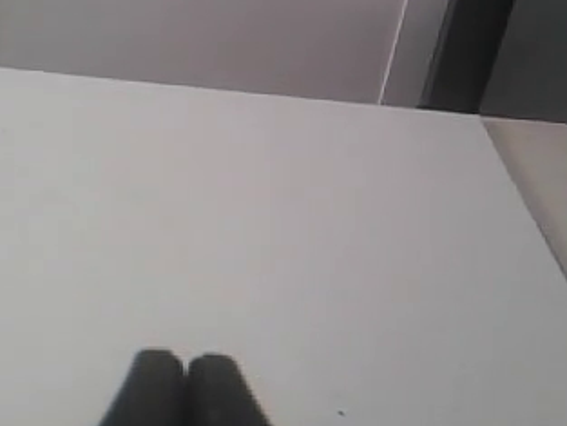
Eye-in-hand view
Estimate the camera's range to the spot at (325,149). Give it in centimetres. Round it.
Roughly 70 centimetres.
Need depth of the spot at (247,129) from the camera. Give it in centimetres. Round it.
Around 70 centimetres.
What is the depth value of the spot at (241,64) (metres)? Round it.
Its depth is about 0.96 metres.
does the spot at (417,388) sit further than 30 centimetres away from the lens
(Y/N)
Y
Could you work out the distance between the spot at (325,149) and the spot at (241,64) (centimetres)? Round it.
About 30 centimetres apart.
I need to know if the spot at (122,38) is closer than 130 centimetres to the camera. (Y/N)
Y
